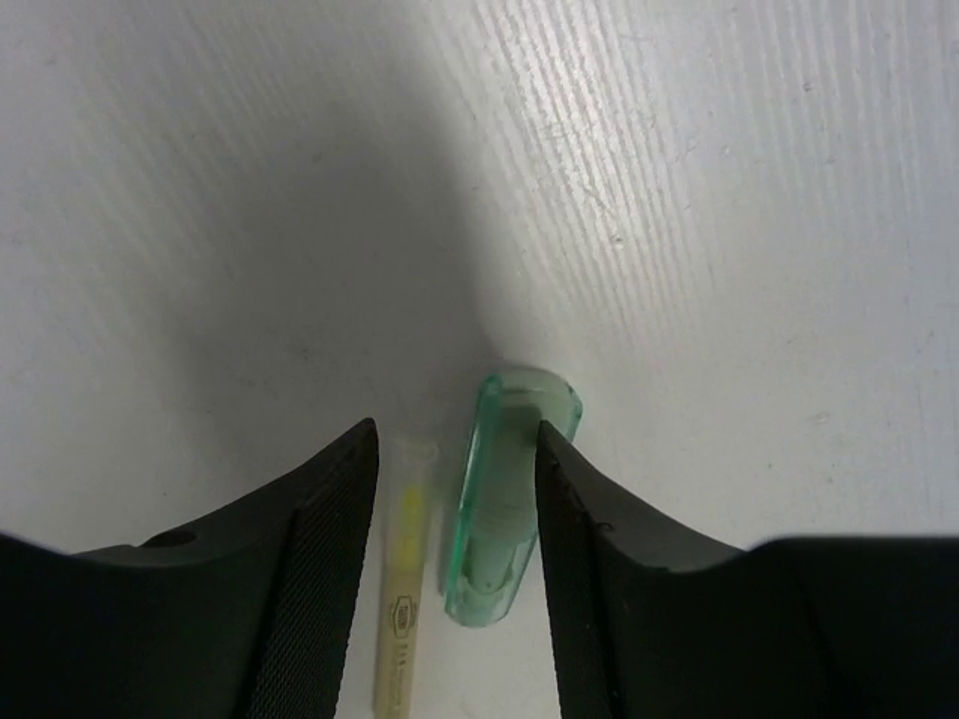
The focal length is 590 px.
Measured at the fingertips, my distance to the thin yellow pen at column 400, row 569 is 5.1 cm.
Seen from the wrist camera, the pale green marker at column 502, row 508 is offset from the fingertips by 1.3 cm right.
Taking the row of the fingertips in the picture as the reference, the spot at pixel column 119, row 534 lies below it.
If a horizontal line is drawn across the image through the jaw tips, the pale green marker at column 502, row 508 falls below it.
